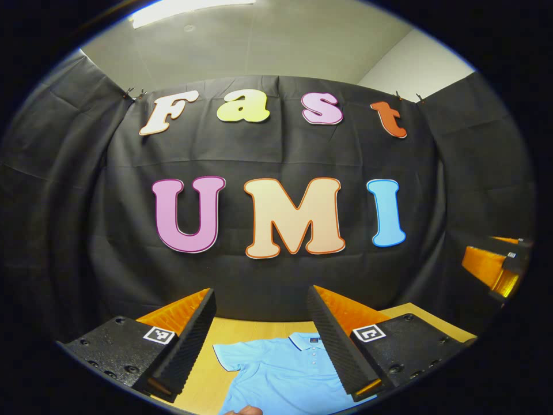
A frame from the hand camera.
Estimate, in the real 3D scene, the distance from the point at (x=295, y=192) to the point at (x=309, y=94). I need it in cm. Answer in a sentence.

The point at (x=295, y=192) and the point at (x=309, y=94) sit about 64.7 cm from each other.

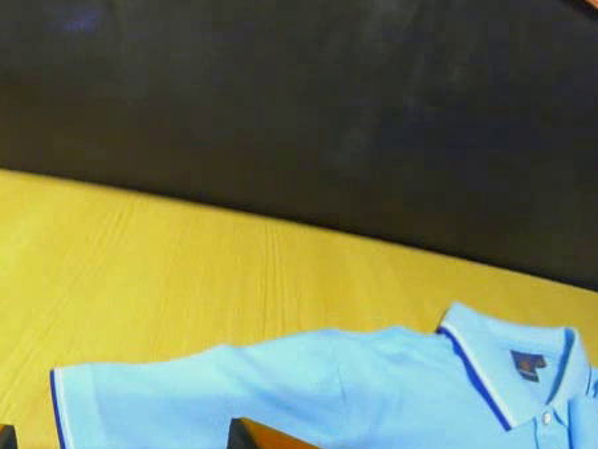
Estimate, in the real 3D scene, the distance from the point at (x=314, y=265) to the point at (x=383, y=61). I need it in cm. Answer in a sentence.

The point at (x=314, y=265) and the point at (x=383, y=61) sit about 17.7 cm from each other.

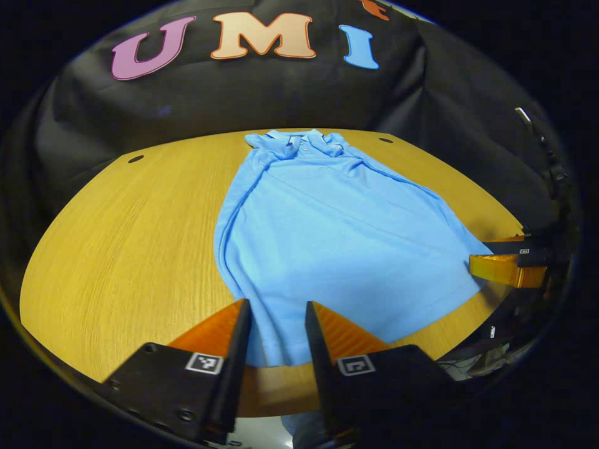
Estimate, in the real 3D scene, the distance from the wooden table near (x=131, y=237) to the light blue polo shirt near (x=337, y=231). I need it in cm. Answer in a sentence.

The wooden table near (x=131, y=237) and the light blue polo shirt near (x=337, y=231) sit about 25.5 cm from each other.

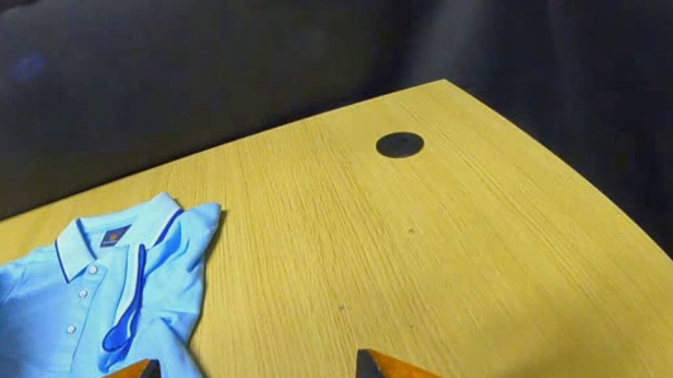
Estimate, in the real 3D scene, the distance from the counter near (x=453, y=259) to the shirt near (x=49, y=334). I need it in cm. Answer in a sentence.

The counter near (x=453, y=259) and the shirt near (x=49, y=334) sit about 36.5 cm from each other.

